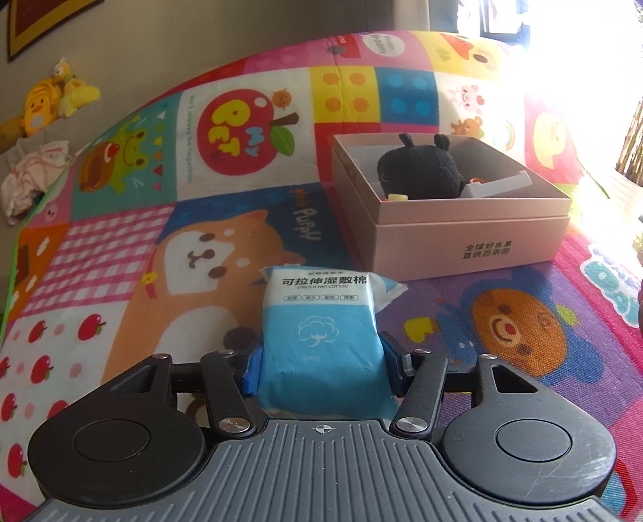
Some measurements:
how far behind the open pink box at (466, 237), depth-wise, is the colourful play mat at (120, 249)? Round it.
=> 9 cm
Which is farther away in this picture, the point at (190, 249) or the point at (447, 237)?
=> The point at (190, 249)
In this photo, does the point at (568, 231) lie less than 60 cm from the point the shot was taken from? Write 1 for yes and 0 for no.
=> 1
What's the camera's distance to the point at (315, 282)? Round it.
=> 15 cm
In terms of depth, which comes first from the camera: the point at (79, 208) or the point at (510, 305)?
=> The point at (510, 305)
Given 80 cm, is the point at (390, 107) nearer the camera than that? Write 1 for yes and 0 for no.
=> 1
